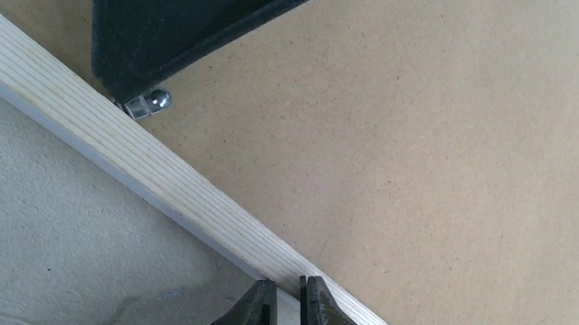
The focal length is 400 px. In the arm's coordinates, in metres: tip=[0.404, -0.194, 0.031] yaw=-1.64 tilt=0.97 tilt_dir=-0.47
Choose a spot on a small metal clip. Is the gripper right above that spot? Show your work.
Small metal clip: at (152, 102)
Spot straight below the gripper: (280, 284)
Gap right in the picture ≈ -0.049 m
Gap up in the picture ≈ 0.064 m
Picture right, in the arm's axes = (cos(yaw), sin(yaw)) = (cos(-1.64), sin(-1.64)) = (-0.069, -0.998)
Picture up, in the arm's axes = (-sin(yaw), cos(yaw)) = (0.998, -0.069)
Move = gap right * picture right + gap up * picture up = -0.049 * (-0.069, -0.998) + 0.064 * (0.998, -0.069) = (0.067, 0.044) m
New position = tip + move = (0.404, -0.194) + (0.067, 0.044) = (0.471, -0.150) m
Length of the move = sqrt(0.067^2 + 0.044^2) = 0.080 m
Lined up (within 0.02 m)? 0.080 >= 0.02, so no
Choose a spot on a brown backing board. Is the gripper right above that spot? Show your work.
Brown backing board: at (420, 128)
Spot straight below the gripper: (280, 284)
Gap right in the picture ≈ 0.077 m
Gap up in the picture ≈ 0.073 m
Picture right, in the arm's axes = (cos(yaw), sin(yaw)) = (cos(-1.64), sin(-1.64)) = (-0.069, -0.998)
Picture up, in the arm's axes = (-sin(yaw), cos(yaw)) = (0.998, -0.069)
Move = gap right * picture right + gap up * picture up = 0.077 * (-0.069, -0.998) + 0.073 * (0.998, -0.069) = (0.068, -0.082) m
New position = tip + move = (0.404, -0.194) + (0.068, -0.082) = (0.472, -0.276) m
Length of the move = sqrt(0.068^2 + (-0.082)^2) = 0.107 m
Lined up (within 0.02 m)? 0.107 >= 0.02, so no
